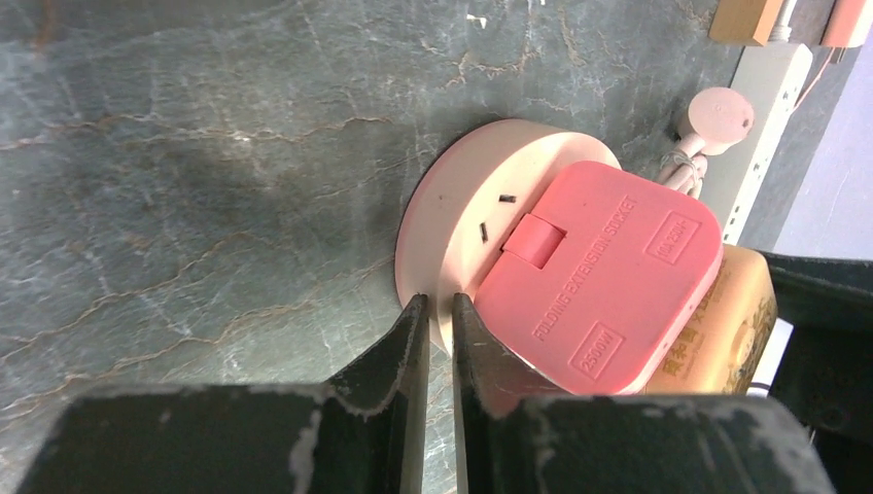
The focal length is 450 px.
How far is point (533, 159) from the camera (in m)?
0.15
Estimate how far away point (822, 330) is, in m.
0.18
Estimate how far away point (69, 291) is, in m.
0.10
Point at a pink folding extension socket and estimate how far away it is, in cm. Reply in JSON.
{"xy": [601, 275], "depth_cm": 13.4}
